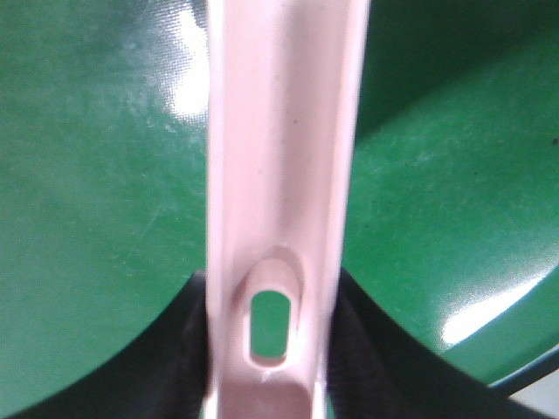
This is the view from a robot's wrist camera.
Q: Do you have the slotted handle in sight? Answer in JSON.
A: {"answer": true}
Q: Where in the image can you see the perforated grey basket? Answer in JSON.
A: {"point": null}
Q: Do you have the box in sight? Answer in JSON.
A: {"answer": false}
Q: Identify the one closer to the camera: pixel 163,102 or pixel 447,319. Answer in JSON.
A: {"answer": "pixel 163,102"}
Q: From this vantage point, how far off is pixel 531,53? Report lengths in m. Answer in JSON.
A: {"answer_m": 0.150}
